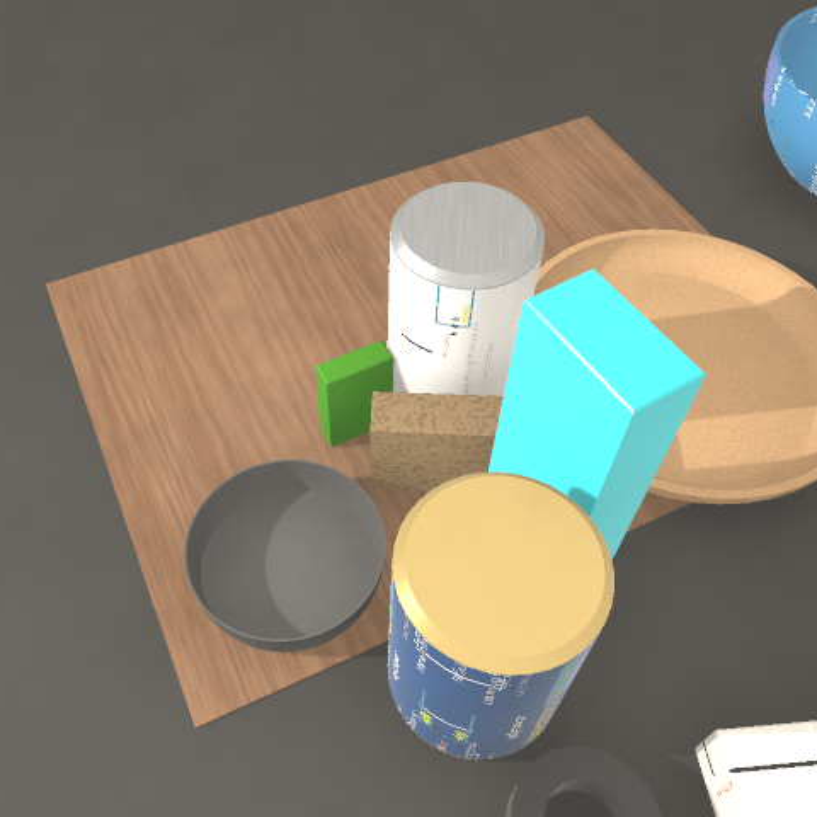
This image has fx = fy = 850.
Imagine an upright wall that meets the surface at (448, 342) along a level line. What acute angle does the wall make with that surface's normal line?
90°

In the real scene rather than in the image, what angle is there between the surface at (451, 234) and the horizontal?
0°

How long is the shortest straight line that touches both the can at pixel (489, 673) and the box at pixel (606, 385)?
10 mm

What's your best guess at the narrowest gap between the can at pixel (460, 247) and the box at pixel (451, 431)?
4 mm

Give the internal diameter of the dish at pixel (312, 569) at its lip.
89 mm

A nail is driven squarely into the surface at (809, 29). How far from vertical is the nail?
84°

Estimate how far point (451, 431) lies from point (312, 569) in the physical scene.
92 mm

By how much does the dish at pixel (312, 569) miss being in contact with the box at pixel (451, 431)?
12 mm

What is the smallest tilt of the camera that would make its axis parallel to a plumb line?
36°

